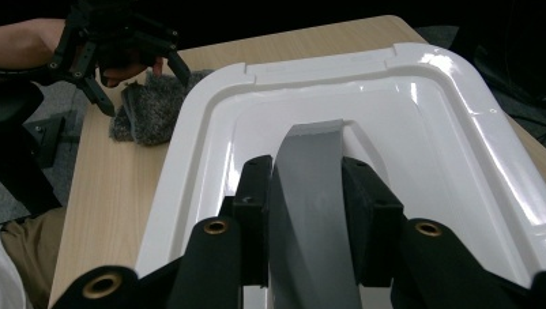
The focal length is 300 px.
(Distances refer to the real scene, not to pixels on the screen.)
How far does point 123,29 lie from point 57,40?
0.095m

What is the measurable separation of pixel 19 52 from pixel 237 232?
466mm

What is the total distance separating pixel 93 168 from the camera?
0.389 metres

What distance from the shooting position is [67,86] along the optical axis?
62.22 inches

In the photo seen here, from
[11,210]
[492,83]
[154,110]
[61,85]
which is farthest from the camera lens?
[61,85]

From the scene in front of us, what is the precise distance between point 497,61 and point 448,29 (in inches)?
11.55

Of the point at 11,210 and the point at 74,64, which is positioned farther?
the point at 11,210

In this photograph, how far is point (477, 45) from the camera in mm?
1414

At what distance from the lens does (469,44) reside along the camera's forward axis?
142.1 cm

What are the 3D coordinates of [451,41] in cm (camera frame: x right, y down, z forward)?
(90.8, -57.5, 149.6)

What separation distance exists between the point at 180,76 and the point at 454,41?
1556 mm

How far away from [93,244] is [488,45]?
5.729 feet

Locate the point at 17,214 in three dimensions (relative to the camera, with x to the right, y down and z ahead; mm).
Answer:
(-936, 220, 1079)

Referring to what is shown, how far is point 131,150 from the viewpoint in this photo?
1.333 ft

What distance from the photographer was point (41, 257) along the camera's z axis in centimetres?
39.2

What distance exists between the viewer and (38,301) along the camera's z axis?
1.246 ft

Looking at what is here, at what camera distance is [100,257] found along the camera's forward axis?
12.31 inches

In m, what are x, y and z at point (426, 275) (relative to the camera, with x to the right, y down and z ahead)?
(0.029, 0.023, 0.055)

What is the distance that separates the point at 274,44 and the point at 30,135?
1.333 m

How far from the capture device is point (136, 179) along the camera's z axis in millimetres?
376

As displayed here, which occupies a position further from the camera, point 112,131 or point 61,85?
point 61,85

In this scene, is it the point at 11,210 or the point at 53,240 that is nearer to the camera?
the point at 53,240

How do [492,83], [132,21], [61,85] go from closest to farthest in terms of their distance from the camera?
1. [132,21]
2. [492,83]
3. [61,85]
